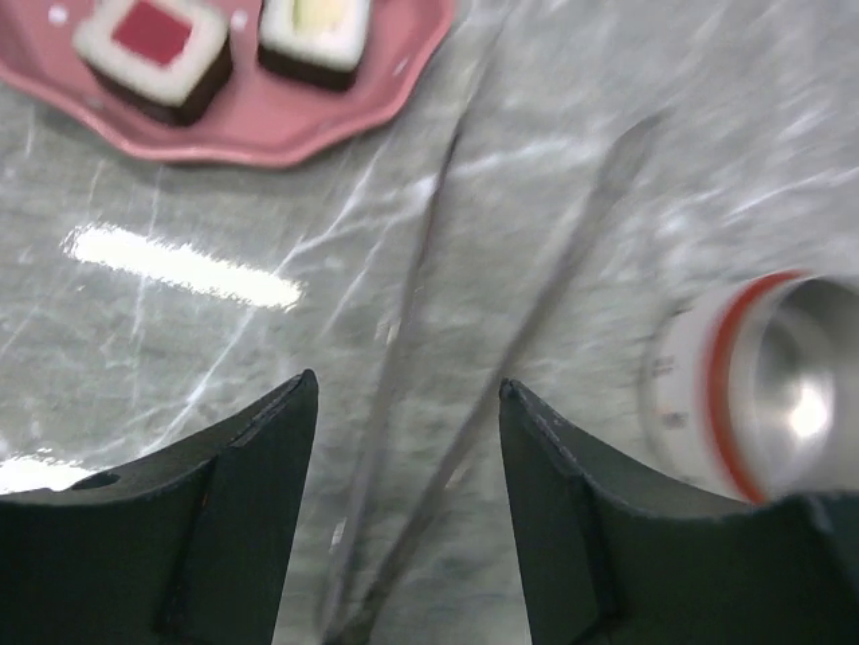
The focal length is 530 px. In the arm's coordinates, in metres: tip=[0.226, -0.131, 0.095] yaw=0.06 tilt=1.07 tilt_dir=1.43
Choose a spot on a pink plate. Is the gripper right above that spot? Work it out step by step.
Pink plate: at (270, 121)
Where the gripper would land: (350, 393)
Gap right in the picture ≈ -0.039 m
Gap up in the picture ≈ 0.111 m
Picture right, in the arm's axes = (cos(yaw), sin(yaw)) = (cos(0.06), sin(0.06)) = (0.998, 0.060)
Picture up, in the arm's axes = (-sin(yaw), cos(yaw)) = (-0.060, 0.998)
Move = gap right × picture right + gap up × picture up = -0.039 × (0.998, 0.060) + 0.111 × (-0.060, 0.998) = (-0.046, 0.108) m
New position = tip + move = (0.226, -0.131) + (-0.046, 0.108) = (0.180, -0.023) m
Distance to move = √((-0.046)² + 0.108²) = 0.117 m
Lined up (within 0.02 m)? 0.117 ≥ 0.02, so no
